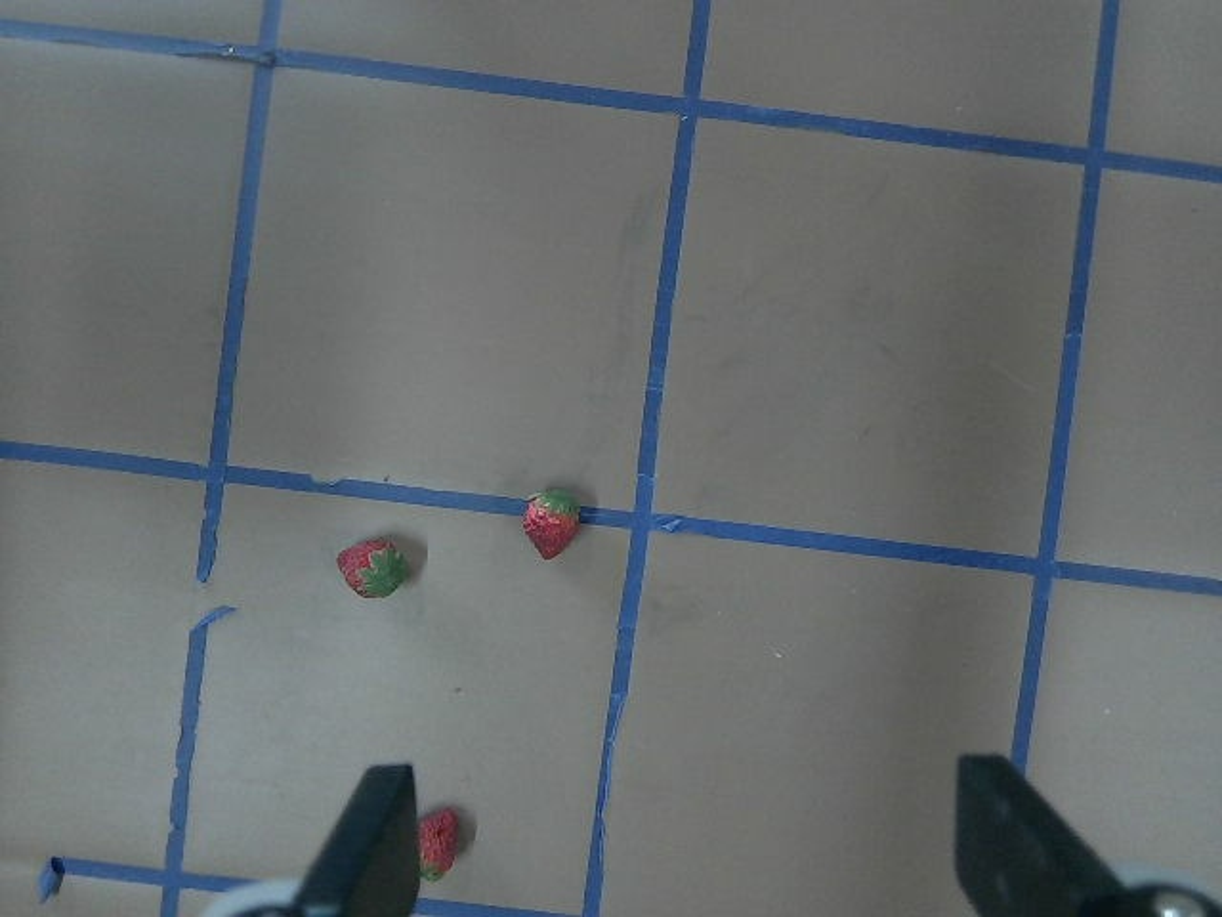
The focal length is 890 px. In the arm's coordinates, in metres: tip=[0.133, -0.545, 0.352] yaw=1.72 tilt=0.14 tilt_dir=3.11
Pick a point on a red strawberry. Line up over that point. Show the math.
Red strawberry: pixel (554, 511)
Where the gripper would land: (627, 584)
Error right in the picture: about -0.039 m
Error up in the picture: about 0.043 m
Picture right, in the arm's axes = (cos(yaw), sin(yaw)) = (cos(1.72), sin(1.72)) = (-0.149, 0.989)
Picture up, in the arm's axes = (-sin(yaw), cos(yaw)) = (-0.989, -0.149)
Move = error right * picture right + error up * picture up = -0.039 * (-0.149, 0.989) + 0.043 * (-0.989, -0.149) = (-0.037, -0.045) m
New position = tip + move = (0.133, -0.545) + (-0.037, -0.045) = (0.096, -0.590) m
Length of the move = sqrt((-0.037)^2 + (-0.045)^2) = 0.058 m
Lined up already (within 0.02 m)? 0.058 >= 0.02, so no
